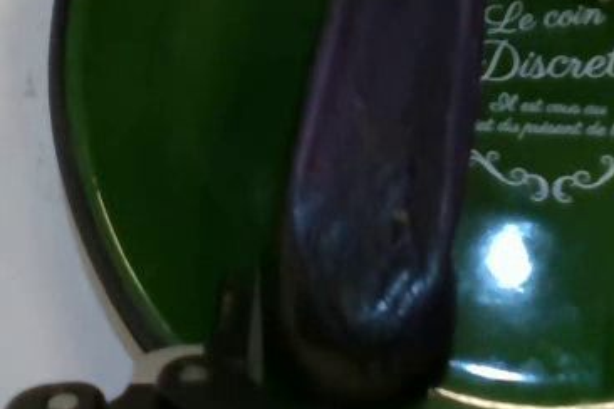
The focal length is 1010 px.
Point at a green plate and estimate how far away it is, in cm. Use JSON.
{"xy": [193, 51], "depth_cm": 25.2}
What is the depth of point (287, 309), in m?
0.21
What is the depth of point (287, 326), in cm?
20.9
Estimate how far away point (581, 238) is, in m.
0.24
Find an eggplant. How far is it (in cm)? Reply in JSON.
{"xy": [403, 101], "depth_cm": 21.3}
